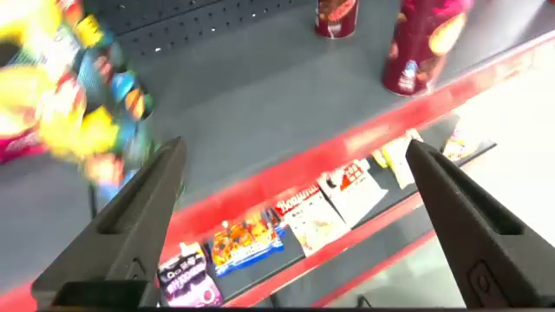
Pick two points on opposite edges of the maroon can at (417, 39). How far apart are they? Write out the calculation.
True span ≈ 6.2 cm
Opposite edges: (394, 31), (447, 51)
Span in the image = √((447 - 394)² + (51 - 31)²) = 57 px
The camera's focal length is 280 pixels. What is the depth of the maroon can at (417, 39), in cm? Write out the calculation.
Depth = focal length · true span / span in the image = 280 · 6.2 / 57 = 30.5 cm
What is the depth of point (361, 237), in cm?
70.2
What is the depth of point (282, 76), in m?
0.40
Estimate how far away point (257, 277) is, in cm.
63.0
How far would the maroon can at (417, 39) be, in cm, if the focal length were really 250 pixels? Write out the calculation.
Depth = focal length · true span / span in the image = 250 · 6.2 / 57 = 27.2 cm
